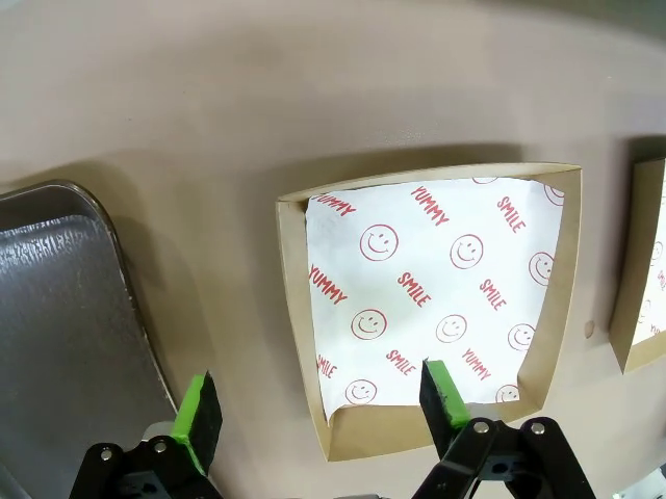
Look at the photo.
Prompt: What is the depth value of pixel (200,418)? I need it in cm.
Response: 10.8 cm.

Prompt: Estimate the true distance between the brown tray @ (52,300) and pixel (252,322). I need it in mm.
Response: 114 mm.

